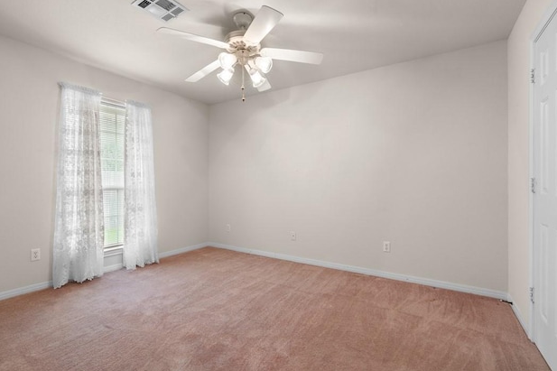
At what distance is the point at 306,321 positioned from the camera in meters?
2.36

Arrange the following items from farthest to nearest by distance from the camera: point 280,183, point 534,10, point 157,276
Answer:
point 280,183, point 157,276, point 534,10

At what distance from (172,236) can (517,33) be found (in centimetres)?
485

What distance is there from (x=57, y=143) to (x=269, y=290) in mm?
2899

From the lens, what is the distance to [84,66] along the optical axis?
3.37 metres

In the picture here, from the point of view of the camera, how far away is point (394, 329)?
223 centimetres

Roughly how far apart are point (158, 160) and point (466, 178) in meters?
4.09

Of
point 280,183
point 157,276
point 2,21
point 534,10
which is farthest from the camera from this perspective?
point 280,183

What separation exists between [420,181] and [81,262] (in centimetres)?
405

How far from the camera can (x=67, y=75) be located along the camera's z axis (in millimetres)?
3226

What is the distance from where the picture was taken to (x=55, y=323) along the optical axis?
232cm

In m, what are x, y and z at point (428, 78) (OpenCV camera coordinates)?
(1.71, -1.22, 3.16)

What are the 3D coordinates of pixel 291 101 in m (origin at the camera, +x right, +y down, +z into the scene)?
(0.19, -1.26, 4.16)

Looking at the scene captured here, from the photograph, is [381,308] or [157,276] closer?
[381,308]

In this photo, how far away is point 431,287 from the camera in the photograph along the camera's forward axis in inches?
122

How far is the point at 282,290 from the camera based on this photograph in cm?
305

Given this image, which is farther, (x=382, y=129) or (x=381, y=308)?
(x=382, y=129)

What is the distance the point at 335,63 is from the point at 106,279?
3.81 m

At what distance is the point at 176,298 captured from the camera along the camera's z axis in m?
2.83

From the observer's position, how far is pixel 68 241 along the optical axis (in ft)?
10.4

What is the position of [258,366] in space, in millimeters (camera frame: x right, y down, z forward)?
(-126, 1156, 1783)

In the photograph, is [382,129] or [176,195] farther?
[176,195]

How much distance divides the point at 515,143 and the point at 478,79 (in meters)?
0.82
